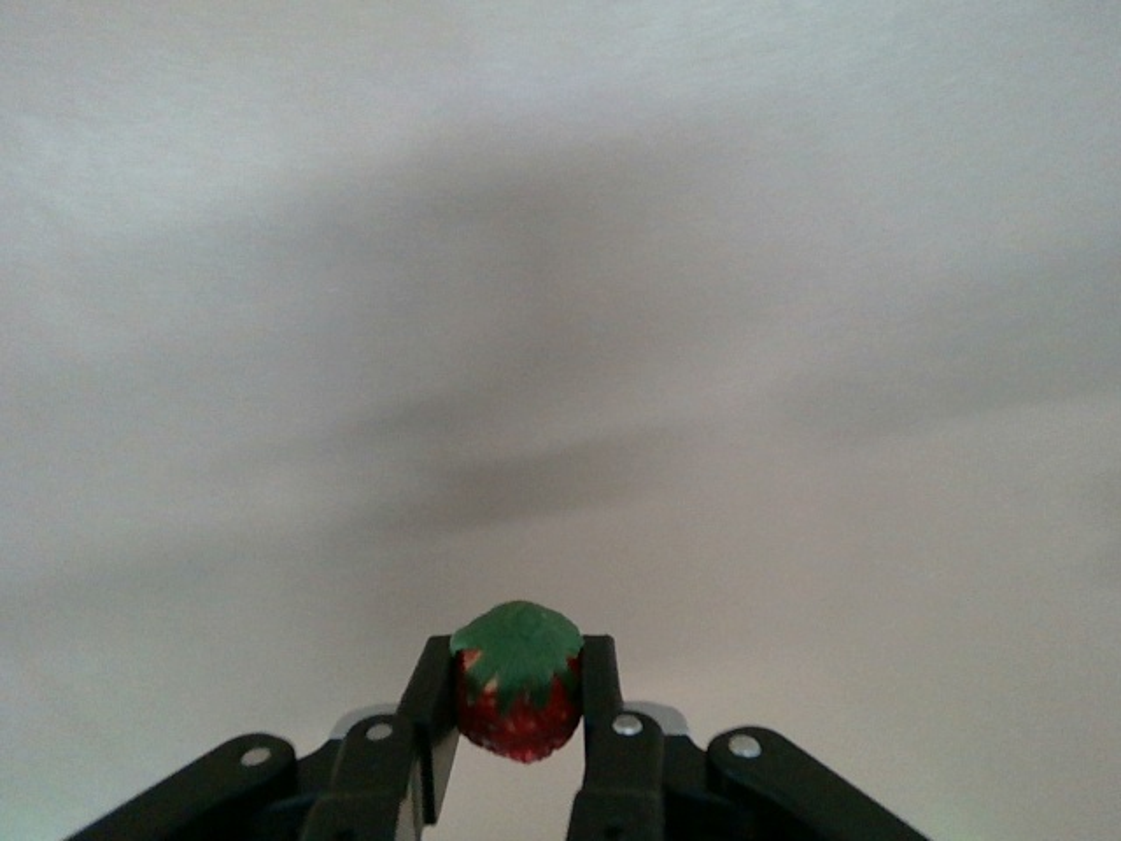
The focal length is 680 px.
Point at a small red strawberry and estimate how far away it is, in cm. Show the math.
Location: (519, 652)
Opposite edges: (516, 601), (516, 759)
Size in pixels = 759 - 601 = 158 px
Physical size: about 3.3 cm
Distance from the camera = focal length * physical size / size in pixels = 680 * 3.3 / 158 = 14.2 cm
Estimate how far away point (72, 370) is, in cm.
28.7
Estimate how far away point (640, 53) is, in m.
0.212
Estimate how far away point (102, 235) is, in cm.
25.8
